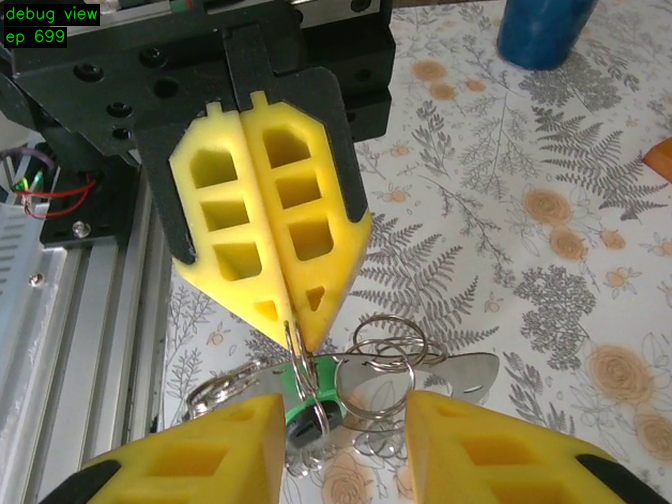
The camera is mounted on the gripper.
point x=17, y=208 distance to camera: 36.9 cm
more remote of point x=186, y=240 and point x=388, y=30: point x=388, y=30
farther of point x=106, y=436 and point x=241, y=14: point x=106, y=436
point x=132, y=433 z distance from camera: 27.0 cm
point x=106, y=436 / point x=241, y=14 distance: 26.9 cm
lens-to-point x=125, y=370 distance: 29.0 cm
